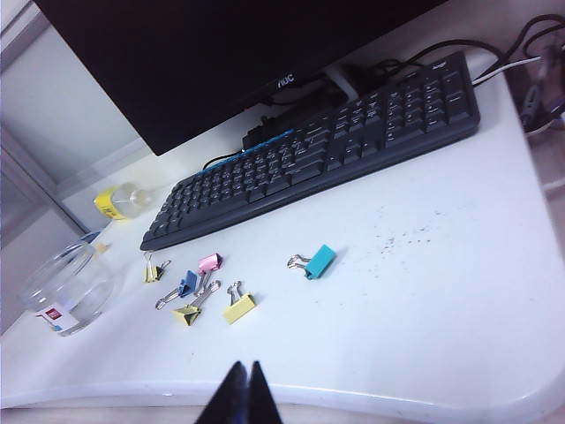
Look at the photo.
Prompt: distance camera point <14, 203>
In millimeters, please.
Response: 893 millimeters.

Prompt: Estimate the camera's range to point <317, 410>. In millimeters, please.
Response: 241 millimeters.

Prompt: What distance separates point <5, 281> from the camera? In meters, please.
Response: 0.837 meters.

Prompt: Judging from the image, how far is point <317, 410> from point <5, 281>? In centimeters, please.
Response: 85.0 centimeters.

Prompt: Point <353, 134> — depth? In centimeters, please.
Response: 42.3 centimeters.

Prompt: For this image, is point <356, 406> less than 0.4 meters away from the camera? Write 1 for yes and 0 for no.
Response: 1

